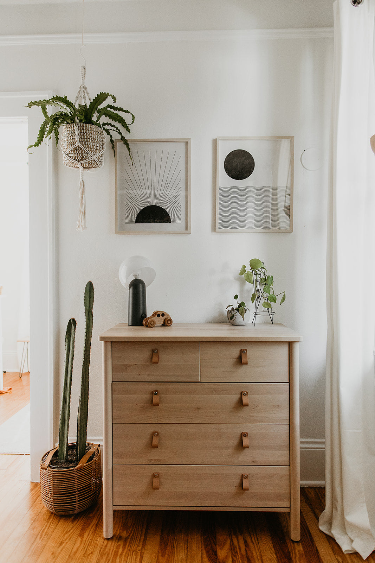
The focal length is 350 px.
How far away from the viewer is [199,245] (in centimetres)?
204

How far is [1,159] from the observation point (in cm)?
427

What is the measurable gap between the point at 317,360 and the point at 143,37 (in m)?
2.09

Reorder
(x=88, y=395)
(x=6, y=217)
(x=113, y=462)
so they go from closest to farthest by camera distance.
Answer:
(x=113, y=462), (x=88, y=395), (x=6, y=217)

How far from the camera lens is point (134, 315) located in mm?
1805

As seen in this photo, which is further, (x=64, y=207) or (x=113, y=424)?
(x=64, y=207)

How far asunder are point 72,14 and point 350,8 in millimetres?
1510

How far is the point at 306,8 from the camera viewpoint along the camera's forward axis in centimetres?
200

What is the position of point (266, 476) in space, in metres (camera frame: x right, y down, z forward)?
(0.34, 0.85, 1.54)

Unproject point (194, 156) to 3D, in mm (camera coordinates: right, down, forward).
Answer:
(40, -714, 2031)

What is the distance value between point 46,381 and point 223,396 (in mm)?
1093

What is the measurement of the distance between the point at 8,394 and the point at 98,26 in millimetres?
3164

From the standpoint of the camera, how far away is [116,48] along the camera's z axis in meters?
2.04

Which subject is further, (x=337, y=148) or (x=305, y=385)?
(x=305, y=385)

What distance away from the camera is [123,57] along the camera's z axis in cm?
204

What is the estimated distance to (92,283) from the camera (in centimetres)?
207

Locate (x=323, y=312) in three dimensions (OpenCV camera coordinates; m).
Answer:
(0.78, 0.18, 2.03)

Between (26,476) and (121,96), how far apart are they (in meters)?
2.27

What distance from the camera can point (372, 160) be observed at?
5.33 feet

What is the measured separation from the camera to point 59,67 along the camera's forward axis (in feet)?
6.75

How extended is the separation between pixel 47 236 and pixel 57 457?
3.94 ft

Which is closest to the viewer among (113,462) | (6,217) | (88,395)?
(113,462)

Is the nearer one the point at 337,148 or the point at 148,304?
the point at 337,148
